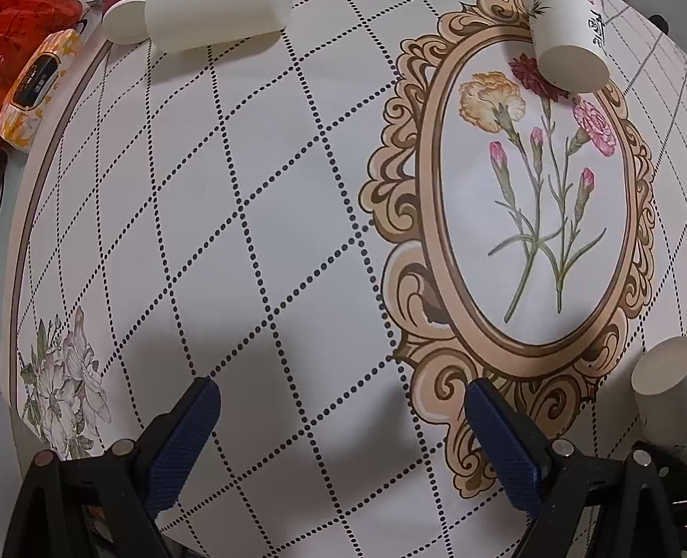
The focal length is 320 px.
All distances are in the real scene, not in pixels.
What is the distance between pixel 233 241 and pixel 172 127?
9.9 cm

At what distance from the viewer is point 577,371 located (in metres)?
0.147

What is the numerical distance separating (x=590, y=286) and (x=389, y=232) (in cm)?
12.6

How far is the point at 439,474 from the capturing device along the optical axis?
5.89 inches

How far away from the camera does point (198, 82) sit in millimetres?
179

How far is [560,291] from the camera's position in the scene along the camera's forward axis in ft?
0.497

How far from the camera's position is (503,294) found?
0.155 meters

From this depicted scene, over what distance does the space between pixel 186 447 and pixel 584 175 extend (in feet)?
0.802

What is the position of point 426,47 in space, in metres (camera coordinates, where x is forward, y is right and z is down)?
(0.167, 0.055, -0.155)

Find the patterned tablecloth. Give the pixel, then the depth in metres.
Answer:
(260, 221), 0.167 metres

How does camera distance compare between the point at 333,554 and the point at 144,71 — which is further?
the point at 144,71

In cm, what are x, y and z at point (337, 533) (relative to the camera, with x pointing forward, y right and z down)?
(15.0, -0.3, 15.5)

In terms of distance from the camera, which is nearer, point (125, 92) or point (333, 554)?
point (333, 554)

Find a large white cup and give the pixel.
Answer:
(220,4)

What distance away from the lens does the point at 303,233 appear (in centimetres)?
16.5

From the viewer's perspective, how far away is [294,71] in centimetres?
17.4

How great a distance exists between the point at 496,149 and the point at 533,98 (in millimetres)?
57

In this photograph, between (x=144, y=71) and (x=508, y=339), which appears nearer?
(x=508, y=339)

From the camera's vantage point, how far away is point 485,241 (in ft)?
0.517
